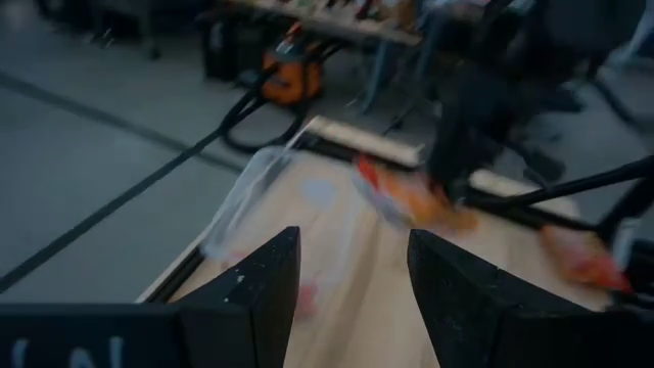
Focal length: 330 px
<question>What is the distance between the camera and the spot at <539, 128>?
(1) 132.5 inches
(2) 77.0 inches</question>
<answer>1</answer>
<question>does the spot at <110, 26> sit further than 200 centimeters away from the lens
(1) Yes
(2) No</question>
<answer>1</answer>
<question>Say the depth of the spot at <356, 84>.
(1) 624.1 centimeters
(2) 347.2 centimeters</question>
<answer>2</answer>
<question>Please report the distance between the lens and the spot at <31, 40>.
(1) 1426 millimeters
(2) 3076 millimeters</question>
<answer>2</answer>
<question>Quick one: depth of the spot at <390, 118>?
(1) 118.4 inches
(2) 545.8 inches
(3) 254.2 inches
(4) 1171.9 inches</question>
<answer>1</answer>
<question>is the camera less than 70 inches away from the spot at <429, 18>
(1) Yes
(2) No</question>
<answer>2</answer>
